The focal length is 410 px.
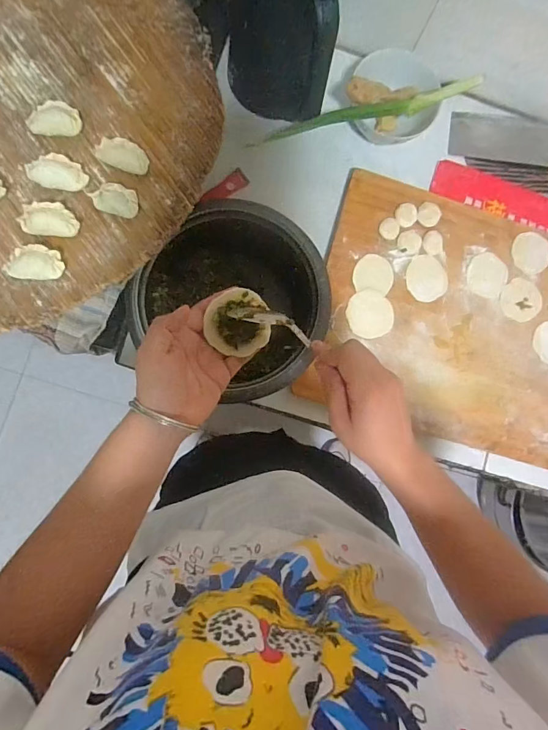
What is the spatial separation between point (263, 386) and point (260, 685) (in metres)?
0.354

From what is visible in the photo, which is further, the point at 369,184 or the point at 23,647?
the point at 369,184

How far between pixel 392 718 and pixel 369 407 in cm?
19.3

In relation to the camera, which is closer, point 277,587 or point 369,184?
point 277,587

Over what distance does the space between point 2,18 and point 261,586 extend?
2.106 feet

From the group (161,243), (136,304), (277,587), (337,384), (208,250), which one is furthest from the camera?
(208,250)

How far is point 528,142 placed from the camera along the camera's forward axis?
0.686m

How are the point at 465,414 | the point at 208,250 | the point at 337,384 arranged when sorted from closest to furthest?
the point at 337,384, the point at 208,250, the point at 465,414

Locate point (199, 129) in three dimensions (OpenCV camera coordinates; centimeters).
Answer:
(-8.5, -27.1, 46.7)

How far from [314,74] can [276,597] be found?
58.2cm

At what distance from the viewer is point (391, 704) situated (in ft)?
0.642

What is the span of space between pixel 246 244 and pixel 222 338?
10.19 inches

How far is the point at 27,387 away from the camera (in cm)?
128.4

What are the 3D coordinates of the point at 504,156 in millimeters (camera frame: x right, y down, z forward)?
(390, -354, 687)

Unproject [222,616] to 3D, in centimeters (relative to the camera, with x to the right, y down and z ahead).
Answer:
(-3.0, 14.8, 23.9)

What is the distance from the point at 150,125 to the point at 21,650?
50.9 cm

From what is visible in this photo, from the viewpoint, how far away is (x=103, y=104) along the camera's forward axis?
0.455 m

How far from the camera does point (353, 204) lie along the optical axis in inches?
24.86

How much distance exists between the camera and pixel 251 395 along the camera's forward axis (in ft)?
1.760

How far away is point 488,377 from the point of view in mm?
648

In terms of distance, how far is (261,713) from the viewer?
19.4cm

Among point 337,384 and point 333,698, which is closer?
point 333,698

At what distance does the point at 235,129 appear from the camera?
2.324 ft
